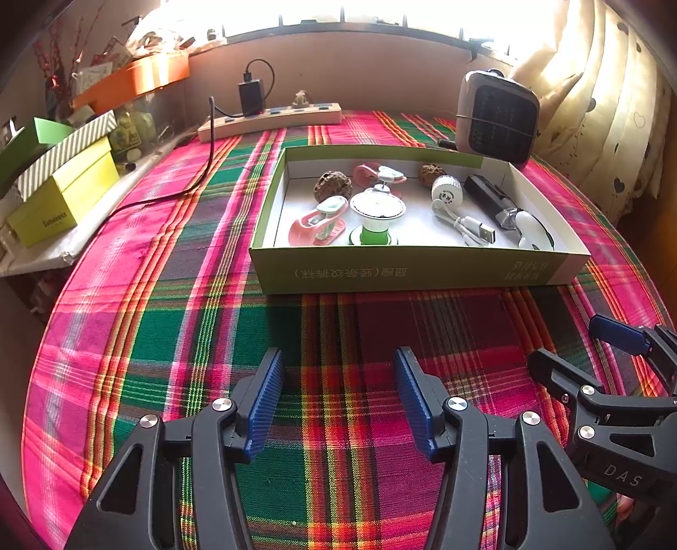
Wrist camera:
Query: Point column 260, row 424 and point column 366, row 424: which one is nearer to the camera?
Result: point column 260, row 424
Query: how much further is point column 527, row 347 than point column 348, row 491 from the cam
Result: 0.040m
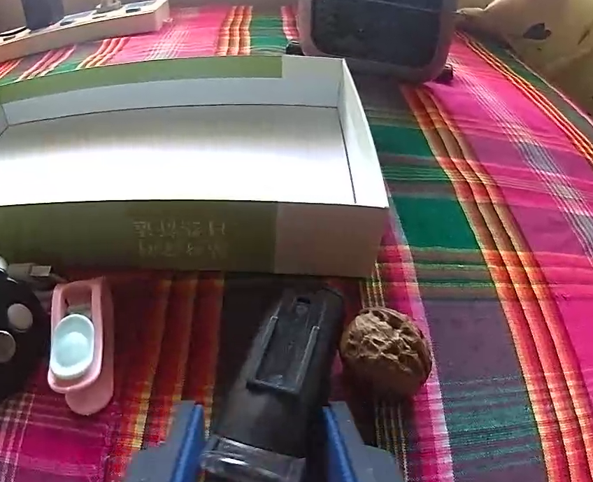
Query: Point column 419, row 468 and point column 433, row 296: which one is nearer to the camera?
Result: point column 419, row 468
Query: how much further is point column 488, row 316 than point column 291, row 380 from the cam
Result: 0.047m
